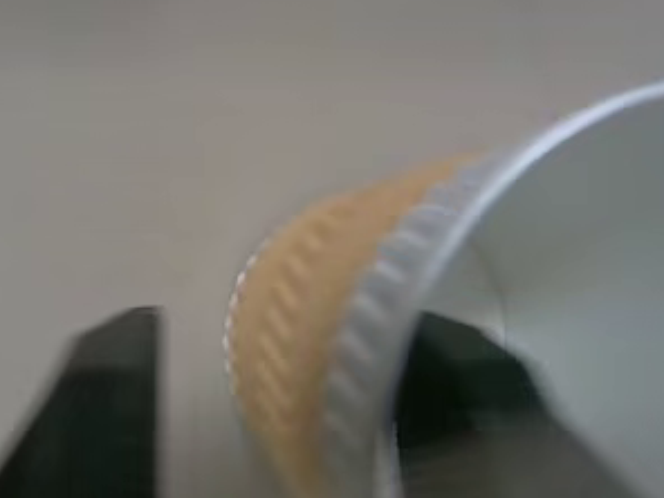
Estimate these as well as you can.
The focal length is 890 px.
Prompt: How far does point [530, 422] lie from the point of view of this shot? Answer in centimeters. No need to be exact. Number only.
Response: 7

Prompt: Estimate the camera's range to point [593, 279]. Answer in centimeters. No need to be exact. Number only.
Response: 14

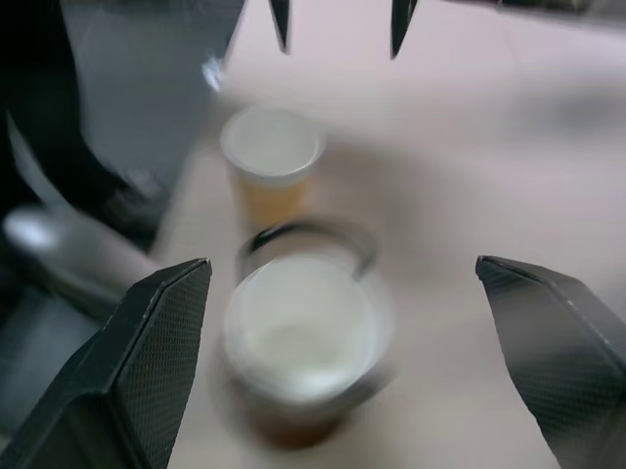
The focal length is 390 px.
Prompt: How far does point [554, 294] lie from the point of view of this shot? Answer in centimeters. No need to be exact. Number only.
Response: 7

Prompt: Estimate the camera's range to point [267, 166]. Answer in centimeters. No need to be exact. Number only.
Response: 27

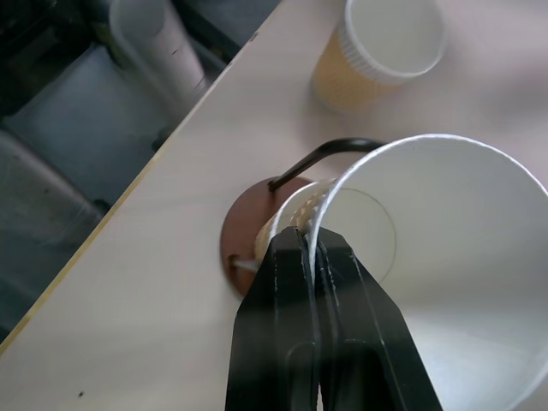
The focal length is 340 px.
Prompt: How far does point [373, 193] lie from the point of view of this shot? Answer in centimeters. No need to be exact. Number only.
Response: 14

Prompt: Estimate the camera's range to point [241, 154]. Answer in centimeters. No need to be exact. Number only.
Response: 26

